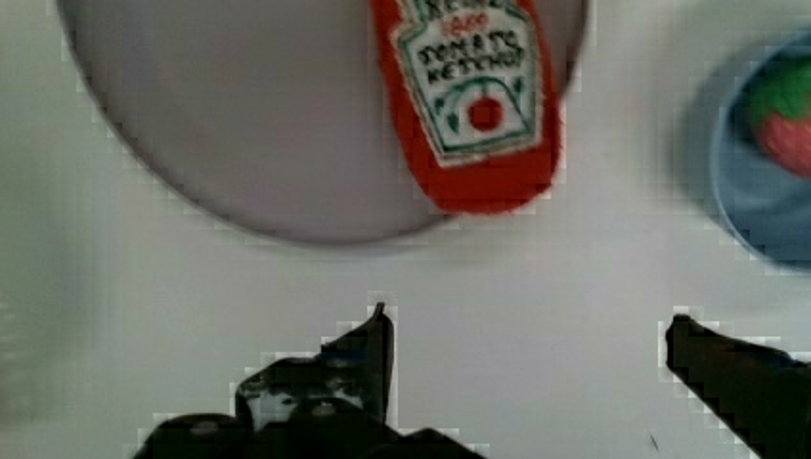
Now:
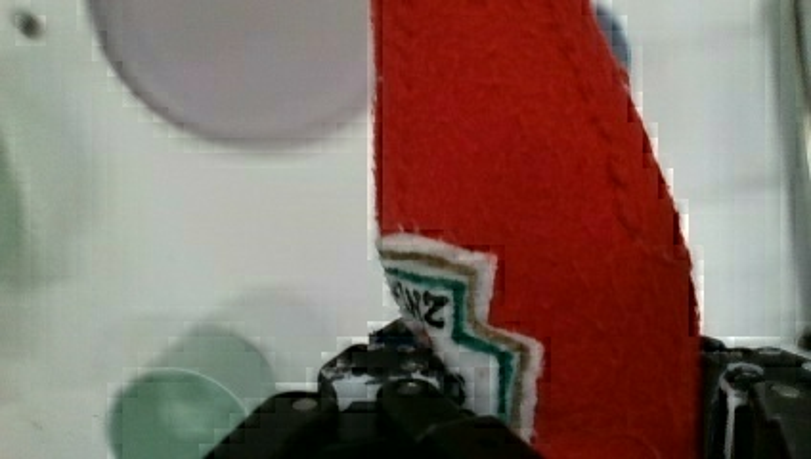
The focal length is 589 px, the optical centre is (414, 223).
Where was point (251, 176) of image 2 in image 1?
out of view
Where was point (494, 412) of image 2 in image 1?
moved
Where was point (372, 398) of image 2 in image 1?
on the gripper
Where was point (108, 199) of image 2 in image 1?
out of view
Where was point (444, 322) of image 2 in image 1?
moved
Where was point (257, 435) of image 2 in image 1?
on the gripper
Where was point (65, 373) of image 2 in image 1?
out of view
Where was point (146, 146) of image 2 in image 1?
out of view
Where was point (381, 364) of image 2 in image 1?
on the gripper
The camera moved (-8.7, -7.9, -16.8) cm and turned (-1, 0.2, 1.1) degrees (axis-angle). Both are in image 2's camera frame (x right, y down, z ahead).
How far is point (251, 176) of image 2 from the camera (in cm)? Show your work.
In image 1: out of view, so can't triangulate
Depth ≈ 46.1 cm
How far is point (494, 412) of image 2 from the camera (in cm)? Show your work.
In image 1: it moved, so can't triangulate
Depth ≈ 12.3 cm
